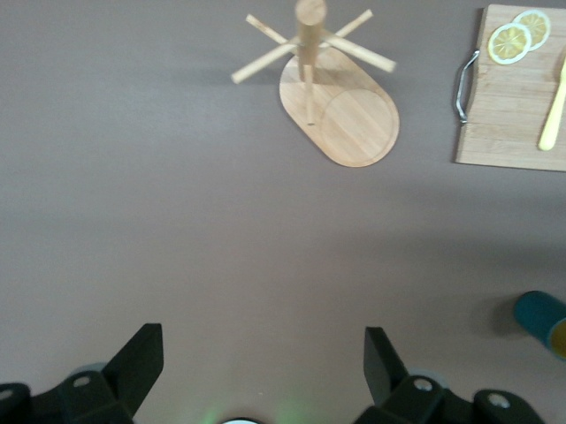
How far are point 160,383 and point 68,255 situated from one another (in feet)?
1.032

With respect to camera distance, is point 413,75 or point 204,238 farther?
point 204,238

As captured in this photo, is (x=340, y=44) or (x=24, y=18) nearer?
(x=340, y=44)

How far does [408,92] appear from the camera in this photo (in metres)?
0.558

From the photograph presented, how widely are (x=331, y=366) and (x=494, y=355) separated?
1.031ft

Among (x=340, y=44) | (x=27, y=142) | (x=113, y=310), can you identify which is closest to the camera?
(x=340, y=44)

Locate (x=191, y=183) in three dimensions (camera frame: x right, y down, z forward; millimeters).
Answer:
(-166, -57, 604)

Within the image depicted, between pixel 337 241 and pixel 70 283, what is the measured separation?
0.516m

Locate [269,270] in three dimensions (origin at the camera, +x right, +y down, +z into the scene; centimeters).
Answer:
(-3.0, 10.1, 63.4)

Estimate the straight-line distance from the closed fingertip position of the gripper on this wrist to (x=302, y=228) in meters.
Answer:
0.453

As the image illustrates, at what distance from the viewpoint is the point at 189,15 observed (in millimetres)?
545

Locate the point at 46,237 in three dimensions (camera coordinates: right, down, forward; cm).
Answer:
(-44.8, 4.0, 63.6)

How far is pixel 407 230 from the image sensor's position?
0.607 meters

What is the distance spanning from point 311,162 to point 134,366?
0.497 meters

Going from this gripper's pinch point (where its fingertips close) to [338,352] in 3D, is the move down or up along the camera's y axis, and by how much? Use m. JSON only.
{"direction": "down", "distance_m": 0.204}

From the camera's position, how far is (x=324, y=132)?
1.869ft

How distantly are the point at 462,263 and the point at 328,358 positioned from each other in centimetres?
30.8

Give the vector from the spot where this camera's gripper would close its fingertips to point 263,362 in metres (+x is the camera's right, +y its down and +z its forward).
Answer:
(-0.033, 0.228, 0.512)

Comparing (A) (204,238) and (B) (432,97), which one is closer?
(B) (432,97)

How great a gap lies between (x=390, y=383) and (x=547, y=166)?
616 mm

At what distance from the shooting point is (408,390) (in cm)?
10.3

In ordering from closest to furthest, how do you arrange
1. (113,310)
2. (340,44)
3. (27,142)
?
(340,44), (27,142), (113,310)

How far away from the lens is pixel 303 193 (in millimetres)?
600

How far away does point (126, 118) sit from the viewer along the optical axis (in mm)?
584

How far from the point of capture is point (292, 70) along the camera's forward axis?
54.9 cm

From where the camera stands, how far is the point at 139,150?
0.595m

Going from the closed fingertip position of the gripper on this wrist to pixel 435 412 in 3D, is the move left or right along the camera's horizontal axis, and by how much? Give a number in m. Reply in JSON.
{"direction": "right", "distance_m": 0.052}
